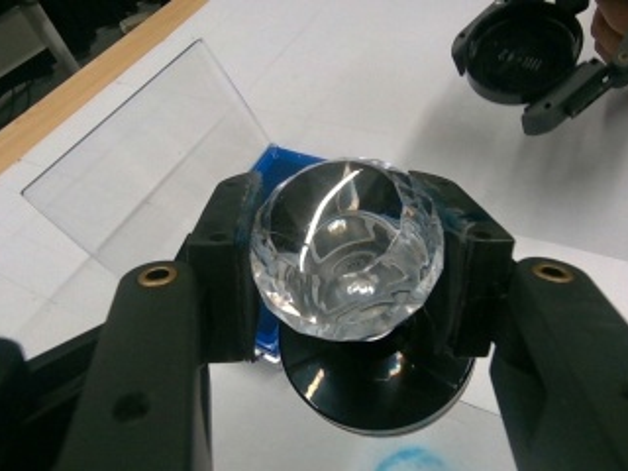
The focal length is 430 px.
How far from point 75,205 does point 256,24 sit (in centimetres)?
33.0

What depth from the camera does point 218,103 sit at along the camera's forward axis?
270 mm

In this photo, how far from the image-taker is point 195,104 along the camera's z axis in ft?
0.85

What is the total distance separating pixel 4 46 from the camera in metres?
1.46

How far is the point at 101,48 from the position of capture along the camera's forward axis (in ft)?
6.27

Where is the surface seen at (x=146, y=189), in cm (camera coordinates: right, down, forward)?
(-9.6, -2.6, 24.4)

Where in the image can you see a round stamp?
(348,248)

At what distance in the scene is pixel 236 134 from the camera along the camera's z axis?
28.4cm

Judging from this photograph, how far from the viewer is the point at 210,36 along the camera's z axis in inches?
17.96

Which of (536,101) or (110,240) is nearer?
(536,101)

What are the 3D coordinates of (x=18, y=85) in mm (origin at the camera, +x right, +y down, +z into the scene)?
(-1109, -564, 1583)

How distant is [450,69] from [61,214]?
12.24 inches

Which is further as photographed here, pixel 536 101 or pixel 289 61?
pixel 289 61

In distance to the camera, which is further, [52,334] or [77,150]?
[52,334]

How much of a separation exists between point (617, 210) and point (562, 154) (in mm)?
53

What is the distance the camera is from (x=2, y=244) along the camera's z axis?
30.5 centimetres

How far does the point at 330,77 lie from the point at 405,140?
0.353 ft

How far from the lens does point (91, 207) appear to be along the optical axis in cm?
21.9
